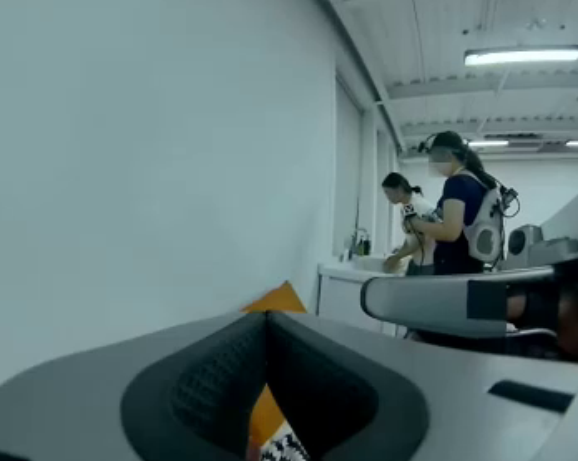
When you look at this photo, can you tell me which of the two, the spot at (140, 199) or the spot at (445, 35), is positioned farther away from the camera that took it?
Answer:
It's the spot at (445, 35).
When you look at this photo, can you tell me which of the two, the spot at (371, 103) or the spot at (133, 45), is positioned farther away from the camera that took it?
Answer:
It's the spot at (371, 103).
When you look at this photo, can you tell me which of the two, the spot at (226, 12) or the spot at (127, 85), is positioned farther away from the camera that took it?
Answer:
It's the spot at (226, 12).
